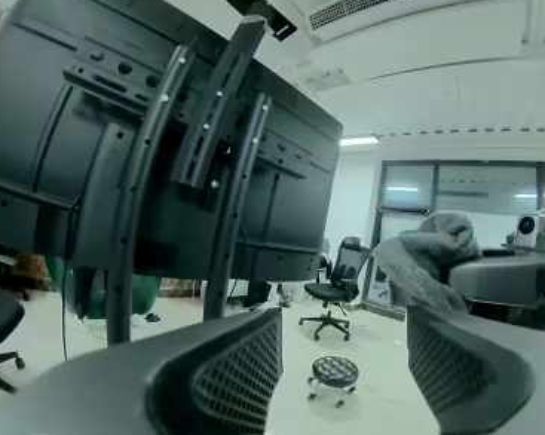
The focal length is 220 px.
The 3D distance between point column 339, row 368 and point column 524, row 190 comes to 3.48 metres.
The 3D distance between point column 322, row 36 and point column 380, row 152 comes to 2.61 metres.
The 3D distance between point column 492, row 43 and point column 223, row 94 comes to 1.74 metres.
The estimated depth of point column 380, row 152 from the camera is 3.47 metres.
The camera is separated from point column 322, row 36 by 1.38 metres.
